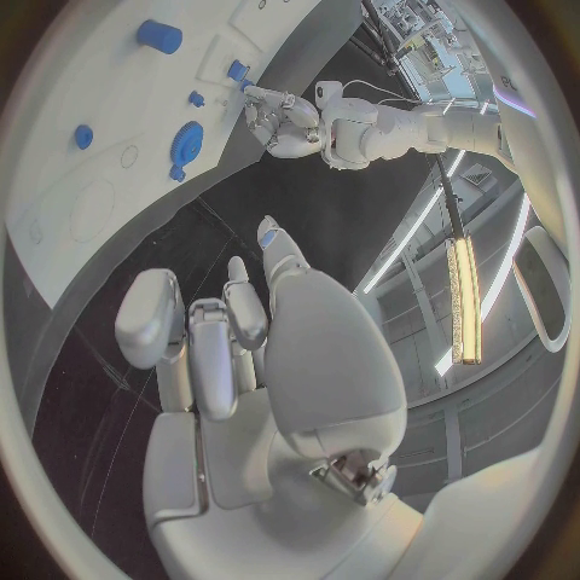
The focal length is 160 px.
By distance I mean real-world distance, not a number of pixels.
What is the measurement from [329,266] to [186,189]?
3.616 feet

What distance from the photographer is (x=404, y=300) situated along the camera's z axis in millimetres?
2388

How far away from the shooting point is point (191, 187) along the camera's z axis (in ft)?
1.016

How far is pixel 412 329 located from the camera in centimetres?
214.4

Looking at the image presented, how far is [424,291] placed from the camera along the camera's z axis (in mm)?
1785

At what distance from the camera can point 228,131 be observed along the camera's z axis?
28.2cm

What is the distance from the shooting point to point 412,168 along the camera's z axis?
92.5 cm

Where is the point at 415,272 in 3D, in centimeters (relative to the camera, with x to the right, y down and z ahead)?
(200.4, -21.2, 203.0)

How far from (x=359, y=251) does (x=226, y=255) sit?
3.237ft

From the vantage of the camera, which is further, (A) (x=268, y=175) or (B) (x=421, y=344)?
(B) (x=421, y=344)

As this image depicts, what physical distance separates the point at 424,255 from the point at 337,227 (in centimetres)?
257.1

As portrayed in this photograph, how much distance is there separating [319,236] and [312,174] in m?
0.348

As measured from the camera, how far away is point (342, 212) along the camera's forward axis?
3.459ft

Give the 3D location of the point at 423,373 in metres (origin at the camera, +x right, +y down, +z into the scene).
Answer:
(1.999, 0.972, 1.722)

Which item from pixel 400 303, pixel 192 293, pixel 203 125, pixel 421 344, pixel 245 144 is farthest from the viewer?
pixel 400 303

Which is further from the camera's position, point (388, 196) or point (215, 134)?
point (388, 196)

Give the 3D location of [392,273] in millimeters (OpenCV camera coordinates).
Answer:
(2136, -255, 2827)

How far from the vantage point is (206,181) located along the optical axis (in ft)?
1.178

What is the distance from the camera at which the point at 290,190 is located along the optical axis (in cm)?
96.3

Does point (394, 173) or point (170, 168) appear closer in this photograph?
point (170, 168)

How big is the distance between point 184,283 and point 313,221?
85.6 centimetres

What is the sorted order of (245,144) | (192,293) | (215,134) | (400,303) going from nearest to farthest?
1. (215,134)
2. (245,144)
3. (192,293)
4. (400,303)

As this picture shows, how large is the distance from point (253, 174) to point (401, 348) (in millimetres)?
2781
